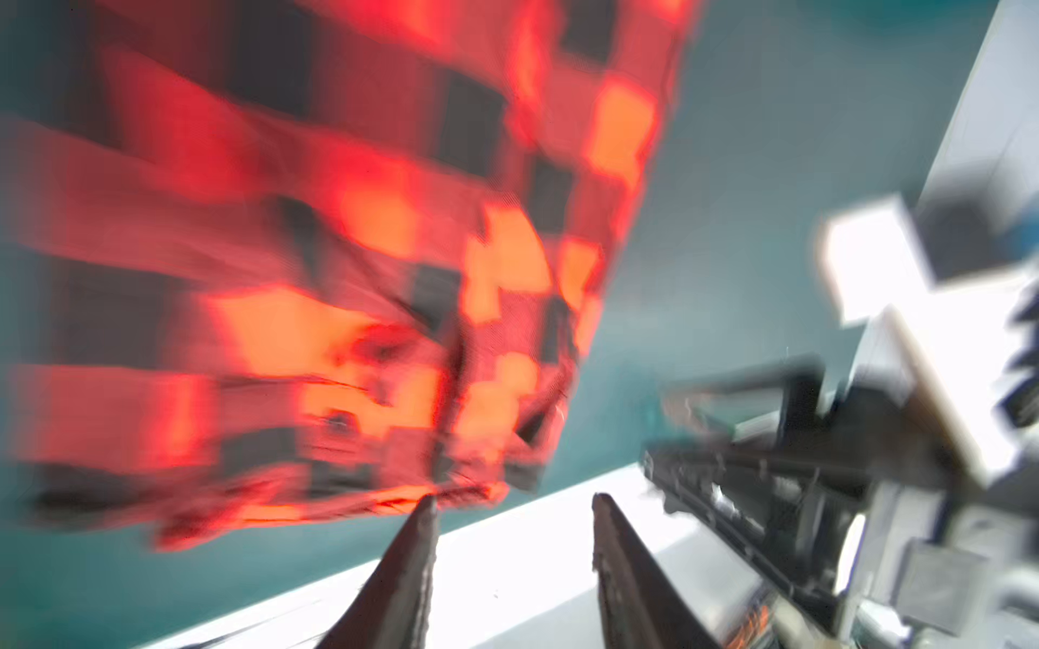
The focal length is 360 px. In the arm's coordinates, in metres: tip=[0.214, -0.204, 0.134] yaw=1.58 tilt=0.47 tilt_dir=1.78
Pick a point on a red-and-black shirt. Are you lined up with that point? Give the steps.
Red-and-black shirt: pixel (337, 253)
Going straight down, the gripper lands at: (411, 345)
Error right in the picture: about -0.028 m
Error up in the picture: about 0.049 m
Picture right, in the arm's axes = (cos(yaw), sin(yaw)) = (cos(1.58), sin(1.58)) = (-0.009, 1.000)
Picture up, in the arm's axes = (-sin(yaw), cos(yaw)) = (-1.000, -0.009)
Move = error right * picture right + error up * picture up = -0.028 * (-0.009, 1.000) + 0.049 * (-1.000, -0.009) = (-0.049, -0.028) m
Goal = tip + move = (0.214, -0.204) + (-0.049, -0.028) = (0.165, -0.232) m
Distance to move = sqrt((-0.049)^2 + (-0.028)^2) = 0.056 m
Lined up (within 0.02 m)? 0.056 >= 0.02, so no
